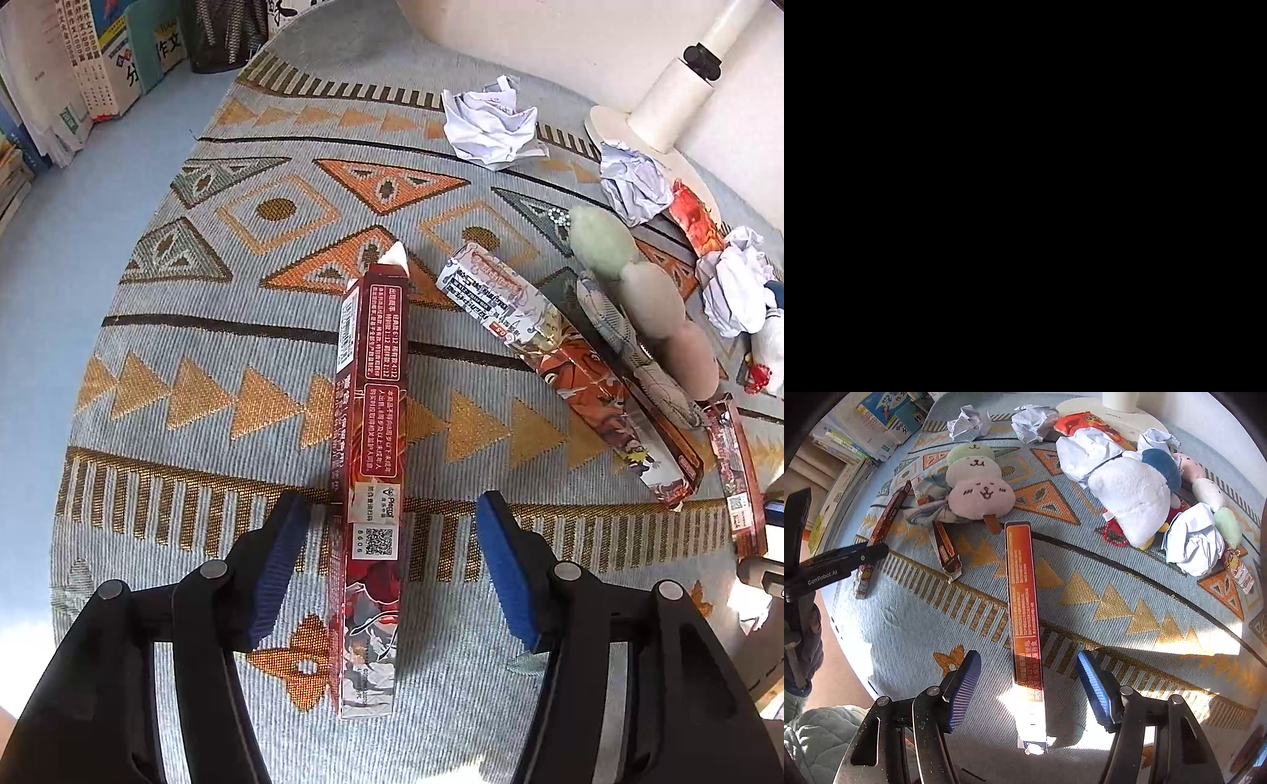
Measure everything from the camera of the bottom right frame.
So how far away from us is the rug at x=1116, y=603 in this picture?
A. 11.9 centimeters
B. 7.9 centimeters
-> A
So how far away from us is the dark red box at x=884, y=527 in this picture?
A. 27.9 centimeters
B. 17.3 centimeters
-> B
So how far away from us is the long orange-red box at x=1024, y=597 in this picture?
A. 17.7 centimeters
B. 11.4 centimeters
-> B
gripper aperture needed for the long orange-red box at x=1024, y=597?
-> 1.8 centimeters
